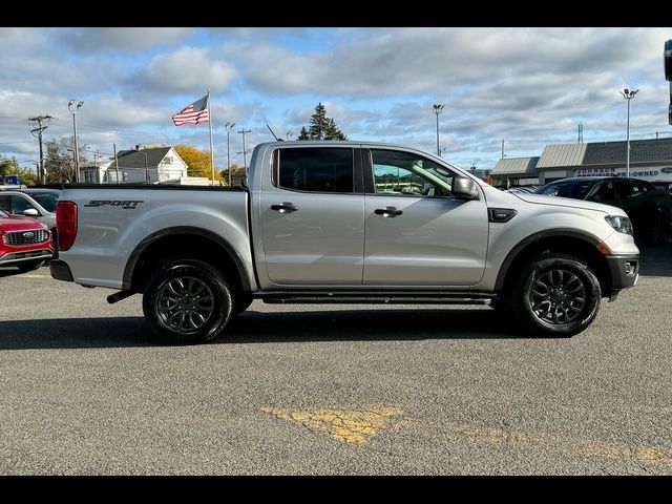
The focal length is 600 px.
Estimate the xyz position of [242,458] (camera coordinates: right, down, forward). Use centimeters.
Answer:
(-53, 116, 336)

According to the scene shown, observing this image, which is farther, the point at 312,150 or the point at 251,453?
the point at 312,150

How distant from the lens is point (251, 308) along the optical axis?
26.5 feet

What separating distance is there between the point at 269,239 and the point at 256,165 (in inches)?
30.9

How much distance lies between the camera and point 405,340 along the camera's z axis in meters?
6.02

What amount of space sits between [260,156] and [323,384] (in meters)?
2.50

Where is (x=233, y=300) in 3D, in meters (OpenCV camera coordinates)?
(-1.03, 0.49, 6.02)

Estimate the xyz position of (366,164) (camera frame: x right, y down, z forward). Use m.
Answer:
(0.31, -0.88, 6.00)

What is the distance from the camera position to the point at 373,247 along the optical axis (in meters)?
5.84

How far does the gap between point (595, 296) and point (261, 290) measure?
331 centimetres

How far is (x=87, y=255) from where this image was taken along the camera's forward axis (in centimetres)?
583

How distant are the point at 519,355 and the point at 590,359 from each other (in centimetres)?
60

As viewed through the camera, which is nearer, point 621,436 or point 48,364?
point 621,436

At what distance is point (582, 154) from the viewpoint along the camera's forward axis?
67.4m

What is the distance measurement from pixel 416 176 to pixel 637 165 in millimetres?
67145

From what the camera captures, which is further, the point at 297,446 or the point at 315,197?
the point at 315,197

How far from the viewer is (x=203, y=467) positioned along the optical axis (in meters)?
3.23

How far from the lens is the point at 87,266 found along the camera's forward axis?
19.2 ft

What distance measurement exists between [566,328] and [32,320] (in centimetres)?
616

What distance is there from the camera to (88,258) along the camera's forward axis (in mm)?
5836

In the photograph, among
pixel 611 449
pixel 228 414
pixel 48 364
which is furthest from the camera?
pixel 48 364

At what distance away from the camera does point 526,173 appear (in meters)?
71.0

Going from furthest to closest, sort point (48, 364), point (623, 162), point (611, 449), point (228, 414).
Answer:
point (623, 162) > point (48, 364) > point (228, 414) > point (611, 449)
